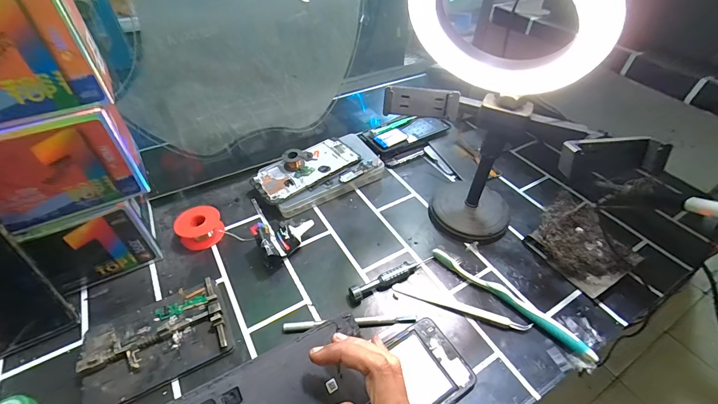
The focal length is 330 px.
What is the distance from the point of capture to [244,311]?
35.8 cm

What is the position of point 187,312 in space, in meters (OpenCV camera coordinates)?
(-0.180, 0.116, 0.347)

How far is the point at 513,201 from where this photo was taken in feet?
1.573

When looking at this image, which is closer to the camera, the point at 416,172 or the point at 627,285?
the point at 627,285

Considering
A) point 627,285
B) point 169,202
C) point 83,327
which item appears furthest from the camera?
point 169,202

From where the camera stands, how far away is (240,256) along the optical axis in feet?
1.339

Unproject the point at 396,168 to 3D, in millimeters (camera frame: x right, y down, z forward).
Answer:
(60, -54, 531)

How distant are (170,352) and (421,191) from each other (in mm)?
366

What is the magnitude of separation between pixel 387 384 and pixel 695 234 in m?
0.496

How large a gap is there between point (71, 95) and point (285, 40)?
0.794 feet

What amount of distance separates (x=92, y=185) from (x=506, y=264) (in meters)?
0.456

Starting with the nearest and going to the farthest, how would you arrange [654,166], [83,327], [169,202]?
[654,166] < [83,327] < [169,202]

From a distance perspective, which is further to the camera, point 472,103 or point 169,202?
point 169,202

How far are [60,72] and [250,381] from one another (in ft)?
0.904

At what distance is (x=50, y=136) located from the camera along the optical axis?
27.7 cm

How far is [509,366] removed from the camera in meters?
0.324

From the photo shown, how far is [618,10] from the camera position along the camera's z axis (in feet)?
0.656

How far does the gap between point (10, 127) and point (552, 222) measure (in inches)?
21.07

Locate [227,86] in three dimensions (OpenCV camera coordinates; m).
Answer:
(-0.169, -0.148, 0.423)

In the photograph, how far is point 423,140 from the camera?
561mm

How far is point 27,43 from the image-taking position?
0.780 feet

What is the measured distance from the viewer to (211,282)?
1.198 feet
